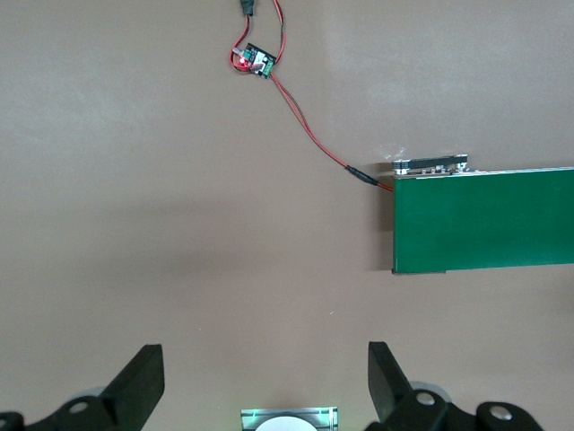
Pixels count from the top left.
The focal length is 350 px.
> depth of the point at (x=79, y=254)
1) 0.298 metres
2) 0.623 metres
2)
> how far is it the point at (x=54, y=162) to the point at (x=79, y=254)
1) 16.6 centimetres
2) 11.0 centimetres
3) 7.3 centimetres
1)
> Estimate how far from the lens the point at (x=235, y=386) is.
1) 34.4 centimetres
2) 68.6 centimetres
2)
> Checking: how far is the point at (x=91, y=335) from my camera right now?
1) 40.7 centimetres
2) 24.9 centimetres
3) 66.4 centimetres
3)
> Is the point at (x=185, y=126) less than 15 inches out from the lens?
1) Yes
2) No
2)
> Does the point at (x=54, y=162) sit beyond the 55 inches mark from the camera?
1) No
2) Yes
1)
